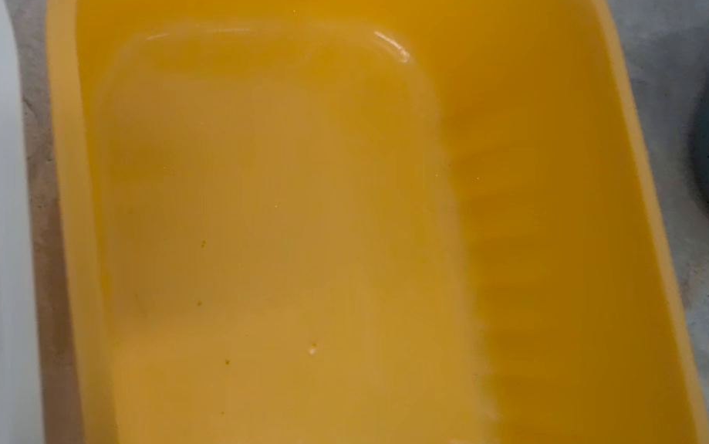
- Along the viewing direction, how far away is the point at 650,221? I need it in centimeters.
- Maybe 17.9 centimeters.
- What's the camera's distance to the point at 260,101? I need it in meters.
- Close to 0.179 meters.
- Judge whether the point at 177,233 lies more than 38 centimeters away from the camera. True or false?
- False
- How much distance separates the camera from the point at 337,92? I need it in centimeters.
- 19.7 centimeters or so.
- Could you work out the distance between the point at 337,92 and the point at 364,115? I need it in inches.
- Approximately 0.5 inches.
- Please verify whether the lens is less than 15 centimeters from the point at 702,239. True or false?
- False
